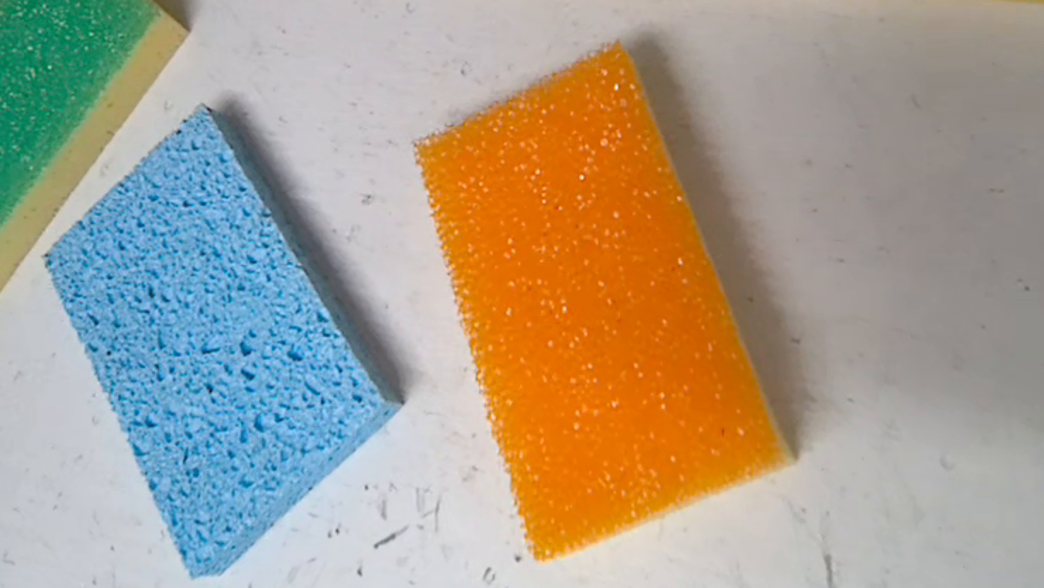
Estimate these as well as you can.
Which way, right or left in the camera's view, would the orange sponge at 607,347 move if kicked on the side turned away from the green sponge at 62,52?

Left.

If the image were flipped left-to-right, on which side of the orange sponge at 607,347 would the green sponge at 62,52 be, right or left?

Right.

